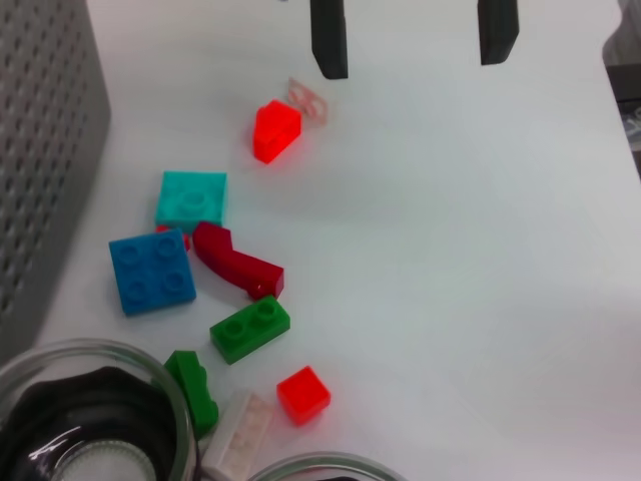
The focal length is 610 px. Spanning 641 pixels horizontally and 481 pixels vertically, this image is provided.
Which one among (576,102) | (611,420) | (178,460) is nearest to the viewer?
(178,460)

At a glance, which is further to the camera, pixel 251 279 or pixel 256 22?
pixel 256 22

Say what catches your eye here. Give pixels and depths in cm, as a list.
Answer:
- dark red block (238,263): 26.7 cm

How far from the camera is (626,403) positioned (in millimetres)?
248

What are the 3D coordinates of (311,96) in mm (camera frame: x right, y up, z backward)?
(-1, 83, -343)

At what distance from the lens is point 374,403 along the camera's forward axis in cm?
24.4

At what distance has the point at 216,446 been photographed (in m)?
0.214

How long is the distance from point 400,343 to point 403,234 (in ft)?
0.196

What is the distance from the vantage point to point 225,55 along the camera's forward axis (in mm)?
379

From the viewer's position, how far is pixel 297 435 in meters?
0.235

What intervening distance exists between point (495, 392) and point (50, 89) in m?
0.215

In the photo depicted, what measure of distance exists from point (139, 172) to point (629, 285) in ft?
0.799

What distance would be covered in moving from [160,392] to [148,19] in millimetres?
282

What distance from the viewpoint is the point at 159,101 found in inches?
13.79

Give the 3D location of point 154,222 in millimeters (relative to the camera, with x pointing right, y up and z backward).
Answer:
(-76, 10, -292)

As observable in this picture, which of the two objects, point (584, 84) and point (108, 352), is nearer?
point (108, 352)

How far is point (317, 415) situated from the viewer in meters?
0.239

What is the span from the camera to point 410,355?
25.8 centimetres
